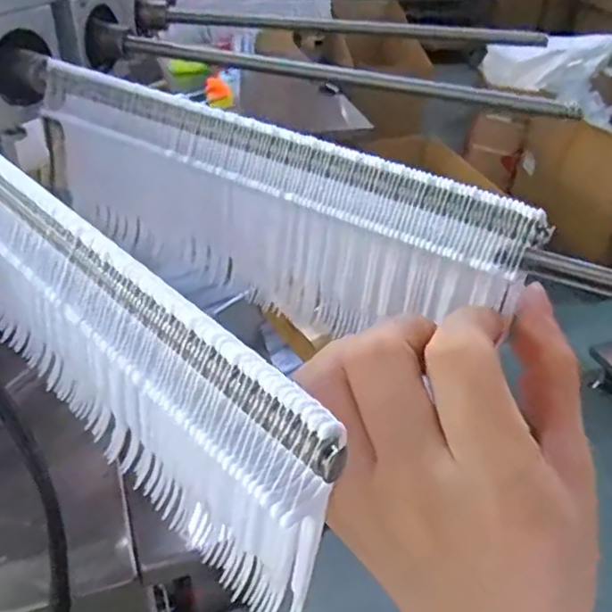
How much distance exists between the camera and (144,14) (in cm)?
34.8

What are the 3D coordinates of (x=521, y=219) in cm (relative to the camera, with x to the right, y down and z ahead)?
(6.5, -2.6, 18.7)

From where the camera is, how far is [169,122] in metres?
0.239

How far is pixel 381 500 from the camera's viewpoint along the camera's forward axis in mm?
176

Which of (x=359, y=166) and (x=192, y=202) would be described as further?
(x=192, y=202)

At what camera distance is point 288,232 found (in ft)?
0.782

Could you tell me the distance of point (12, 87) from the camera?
0.267m

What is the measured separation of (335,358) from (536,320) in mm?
74

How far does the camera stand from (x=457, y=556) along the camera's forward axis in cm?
16.9

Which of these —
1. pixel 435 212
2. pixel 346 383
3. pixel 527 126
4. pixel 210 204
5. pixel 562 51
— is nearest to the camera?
pixel 346 383

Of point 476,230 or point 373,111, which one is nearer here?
point 476,230

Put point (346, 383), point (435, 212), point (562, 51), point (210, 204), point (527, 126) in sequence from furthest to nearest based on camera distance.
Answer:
point (527, 126), point (562, 51), point (210, 204), point (435, 212), point (346, 383)

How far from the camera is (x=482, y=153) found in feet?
8.597

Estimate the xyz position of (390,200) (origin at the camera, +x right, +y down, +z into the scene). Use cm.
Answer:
(2.8, -3.5, 20.6)

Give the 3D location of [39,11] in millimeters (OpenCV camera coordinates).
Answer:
(-115, -128, 269)

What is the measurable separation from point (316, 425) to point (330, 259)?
0.124m

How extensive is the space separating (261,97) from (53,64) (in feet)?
6.637

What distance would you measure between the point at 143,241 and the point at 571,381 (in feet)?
0.606

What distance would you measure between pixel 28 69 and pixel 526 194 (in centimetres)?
252.0

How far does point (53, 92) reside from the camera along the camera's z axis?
0.261 meters

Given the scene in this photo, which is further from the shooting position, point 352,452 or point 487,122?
point 487,122

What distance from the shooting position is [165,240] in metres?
0.272

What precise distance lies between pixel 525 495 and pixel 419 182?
9.9 centimetres
